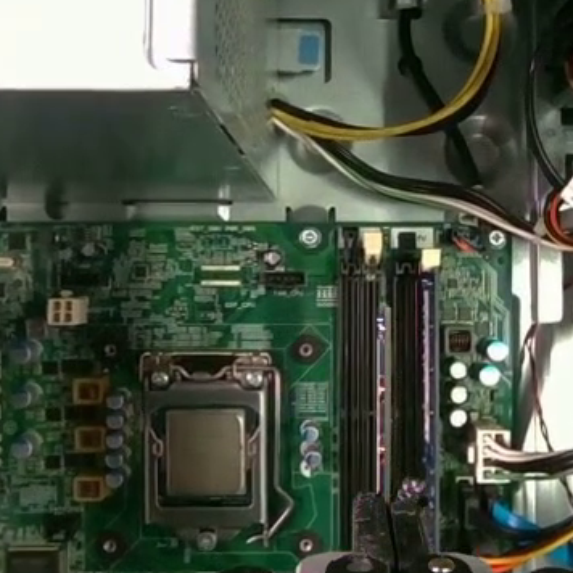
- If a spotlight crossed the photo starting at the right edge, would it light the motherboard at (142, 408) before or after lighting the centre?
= after
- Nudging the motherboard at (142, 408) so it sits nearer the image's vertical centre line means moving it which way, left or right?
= right
